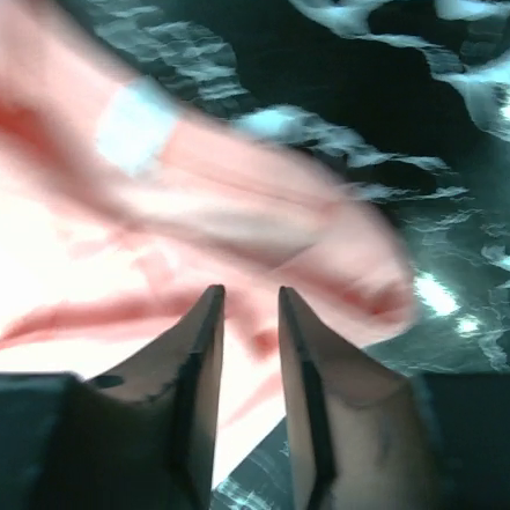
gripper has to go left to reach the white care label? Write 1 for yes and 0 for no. 1
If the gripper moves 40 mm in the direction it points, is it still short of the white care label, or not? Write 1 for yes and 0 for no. 1
